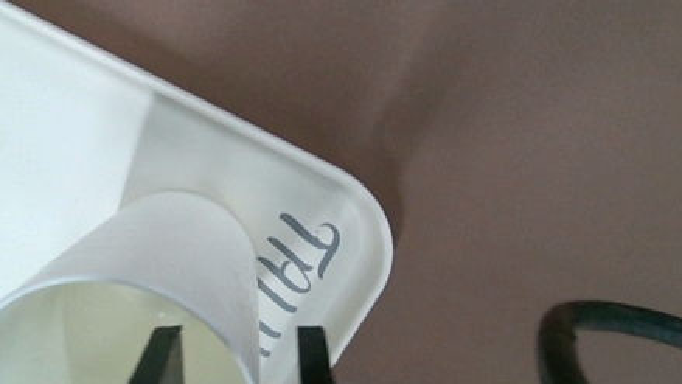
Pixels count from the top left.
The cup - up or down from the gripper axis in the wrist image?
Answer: up
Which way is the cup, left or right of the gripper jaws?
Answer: left
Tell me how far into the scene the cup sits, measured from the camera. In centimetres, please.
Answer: 16.4 centimeters
